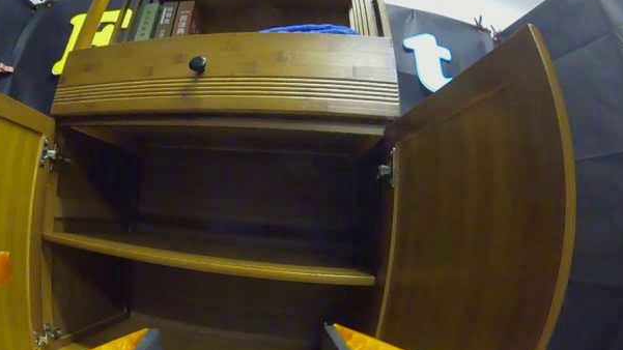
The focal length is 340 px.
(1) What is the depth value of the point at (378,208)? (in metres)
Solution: 0.47
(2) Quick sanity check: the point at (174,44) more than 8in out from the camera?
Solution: yes
